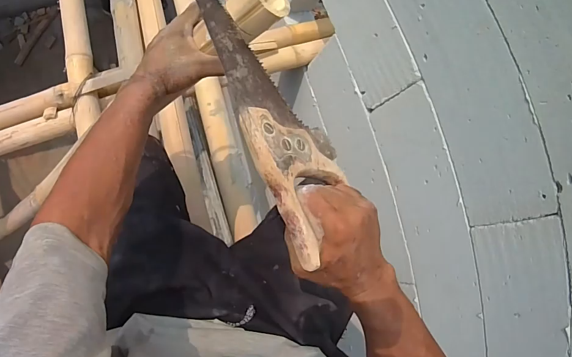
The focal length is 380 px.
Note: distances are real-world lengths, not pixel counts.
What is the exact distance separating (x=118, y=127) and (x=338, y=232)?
23.3 cm

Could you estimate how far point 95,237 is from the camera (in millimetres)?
303

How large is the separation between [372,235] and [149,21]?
2.383 ft

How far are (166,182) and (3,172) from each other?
229.3 cm

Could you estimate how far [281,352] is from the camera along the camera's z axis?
0.441 m

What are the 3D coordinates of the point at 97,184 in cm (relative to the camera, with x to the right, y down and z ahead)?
(-16.9, 0.8, 31.2)

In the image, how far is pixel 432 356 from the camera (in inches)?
13.57

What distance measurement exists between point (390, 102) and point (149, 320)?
1.903 ft

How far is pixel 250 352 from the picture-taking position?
43.0 cm

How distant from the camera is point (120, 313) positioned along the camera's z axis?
422 millimetres

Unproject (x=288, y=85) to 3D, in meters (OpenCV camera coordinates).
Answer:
(0.011, -0.270, 1.087)

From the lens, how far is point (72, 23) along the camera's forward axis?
0.715 metres

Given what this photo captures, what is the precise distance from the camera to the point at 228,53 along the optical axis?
0.357 metres

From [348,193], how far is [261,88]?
0.443 ft

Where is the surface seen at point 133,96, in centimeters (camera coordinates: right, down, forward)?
(-16.0, -8.7, 36.9)

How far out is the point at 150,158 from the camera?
0.522 meters

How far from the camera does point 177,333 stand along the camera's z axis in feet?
1.369
